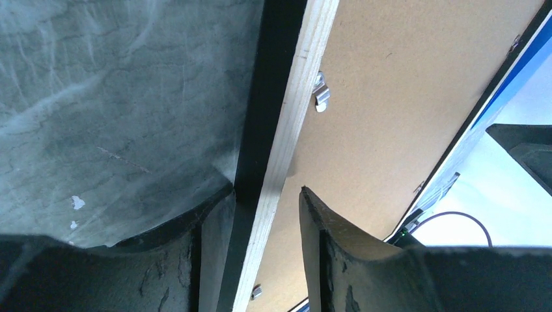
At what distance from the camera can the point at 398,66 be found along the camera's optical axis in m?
0.17

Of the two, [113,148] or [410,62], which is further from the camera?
[410,62]

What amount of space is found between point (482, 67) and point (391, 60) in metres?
0.18

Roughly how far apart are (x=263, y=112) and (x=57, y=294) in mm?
95

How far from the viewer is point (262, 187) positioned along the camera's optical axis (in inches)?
5.32

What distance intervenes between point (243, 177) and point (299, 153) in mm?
33

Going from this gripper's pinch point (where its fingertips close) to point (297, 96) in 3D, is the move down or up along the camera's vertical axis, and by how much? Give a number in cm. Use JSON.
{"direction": "up", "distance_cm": 4.2}

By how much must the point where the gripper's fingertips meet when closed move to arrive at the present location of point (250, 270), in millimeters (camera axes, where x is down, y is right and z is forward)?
(56, -10, 34)

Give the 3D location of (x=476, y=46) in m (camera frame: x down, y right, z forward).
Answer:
(-0.092, 0.165, 0.228)

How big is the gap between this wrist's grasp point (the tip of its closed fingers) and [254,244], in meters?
0.04

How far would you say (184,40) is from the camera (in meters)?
0.09

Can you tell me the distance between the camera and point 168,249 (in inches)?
2.69

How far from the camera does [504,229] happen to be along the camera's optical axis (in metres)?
0.67

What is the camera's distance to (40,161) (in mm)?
83

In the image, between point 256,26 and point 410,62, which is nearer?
point 256,26

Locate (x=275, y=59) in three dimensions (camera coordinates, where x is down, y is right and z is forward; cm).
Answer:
(-3.7, 0.0, 10.6)

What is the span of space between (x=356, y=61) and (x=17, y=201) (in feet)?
0.47

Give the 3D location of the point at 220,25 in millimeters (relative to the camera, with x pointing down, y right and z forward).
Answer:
(-44, -18, 93)

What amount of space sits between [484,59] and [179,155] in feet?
0.96

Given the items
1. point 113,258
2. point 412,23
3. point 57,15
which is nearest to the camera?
point 113,258

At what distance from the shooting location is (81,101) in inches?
3.18

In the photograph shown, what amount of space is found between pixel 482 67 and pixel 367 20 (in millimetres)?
215

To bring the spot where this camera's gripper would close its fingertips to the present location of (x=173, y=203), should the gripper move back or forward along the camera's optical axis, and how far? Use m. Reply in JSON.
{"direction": "back", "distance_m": 0.020}

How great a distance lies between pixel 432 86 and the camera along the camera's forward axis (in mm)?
217

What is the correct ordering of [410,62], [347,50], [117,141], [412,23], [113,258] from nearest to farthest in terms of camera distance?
[113,258] < [117,141] < [347,50] < [412,23] < [410,62]

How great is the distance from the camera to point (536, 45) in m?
0.35

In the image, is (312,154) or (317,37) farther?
(312,154)
